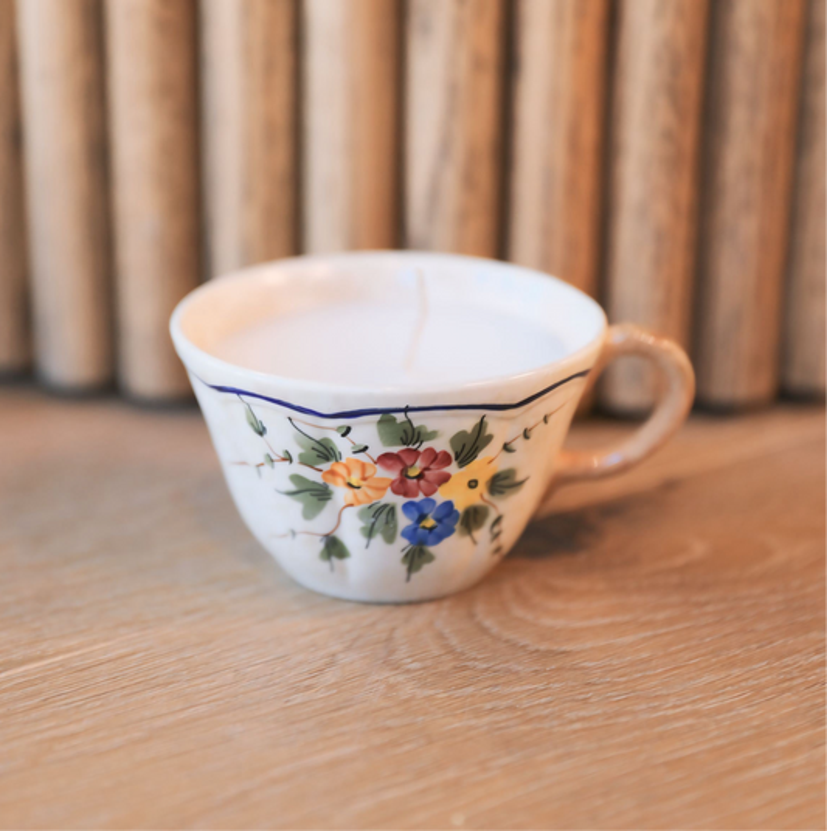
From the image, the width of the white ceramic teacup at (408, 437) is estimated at 4.1in.
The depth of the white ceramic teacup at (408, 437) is 13.8in.
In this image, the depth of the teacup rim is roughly 13.5in.
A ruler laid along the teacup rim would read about 3.6in.
